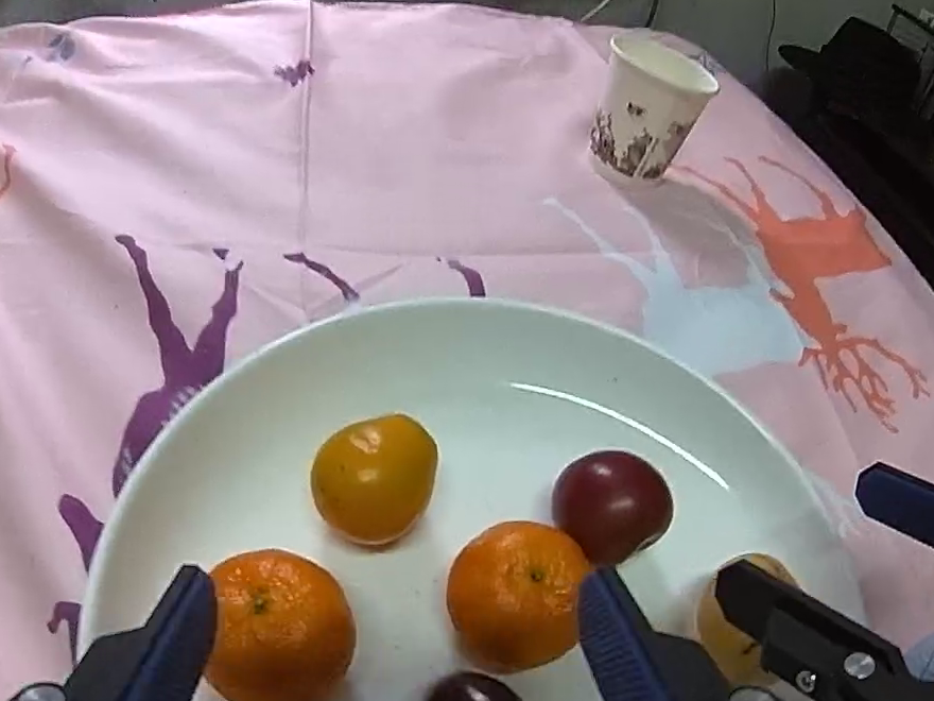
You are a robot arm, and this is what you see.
To keep a tool well away from the yellow-orange fruit near (375,477), on which side of the paper cup should it wait, right or left in the image? -> right
If a photographer sorted just the paper cup and the red plum into near and far layers, would the paper cup go in the background or the foreground? -> the background
Rebuilding this photo as paper cutout layers, should the paper cup be placed behind the red plum? -> yes
To drag the paper cup away from the centre of the photo, which way should it be pulled, left or right? -> right
Suppose the red plum is to be moved into the yellow-orange fruit near (375,477)'s column of the photo. Is the needed shift toward the right? -> no
Is the strip of image to the left of the red plum narrower than the strip to its right? -> no
